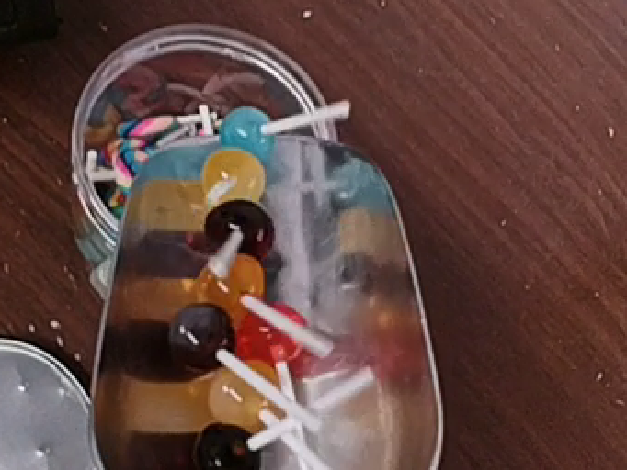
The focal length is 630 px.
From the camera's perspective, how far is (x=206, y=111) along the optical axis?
0.693ft

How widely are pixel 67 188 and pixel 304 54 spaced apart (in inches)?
5.76

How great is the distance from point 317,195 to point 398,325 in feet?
0.128

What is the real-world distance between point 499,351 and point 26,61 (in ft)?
0.920

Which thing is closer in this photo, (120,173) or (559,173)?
(120,173)

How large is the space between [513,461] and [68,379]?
0.221 metres

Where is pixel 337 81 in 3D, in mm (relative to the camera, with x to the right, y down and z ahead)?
(13, -83, 331)

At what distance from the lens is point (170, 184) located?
5.29 inches

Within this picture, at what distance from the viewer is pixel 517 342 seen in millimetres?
320

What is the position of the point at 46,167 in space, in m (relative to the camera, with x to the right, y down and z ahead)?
(-0.119, -0.031, 0.262)

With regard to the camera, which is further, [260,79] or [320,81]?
[320,81]

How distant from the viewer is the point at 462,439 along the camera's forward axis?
0.291 m

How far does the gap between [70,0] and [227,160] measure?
0.215 metres

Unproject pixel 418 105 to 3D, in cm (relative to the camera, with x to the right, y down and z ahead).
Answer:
(5.9, -7.3, 34.5)

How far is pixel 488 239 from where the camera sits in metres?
0.333

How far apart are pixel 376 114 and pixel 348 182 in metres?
0.197

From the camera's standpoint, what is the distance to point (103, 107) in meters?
0.188

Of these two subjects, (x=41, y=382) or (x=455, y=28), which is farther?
(x=455, y=28)

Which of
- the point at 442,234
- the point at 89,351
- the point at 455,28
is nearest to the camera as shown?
the point at 89,351

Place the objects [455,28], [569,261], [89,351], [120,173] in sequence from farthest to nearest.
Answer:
[455,28]
[569,261]
[89,351]
[120,173]

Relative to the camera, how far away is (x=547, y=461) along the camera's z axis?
0.304 metres

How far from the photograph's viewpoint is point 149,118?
0.658ft

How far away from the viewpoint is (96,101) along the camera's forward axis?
185mm
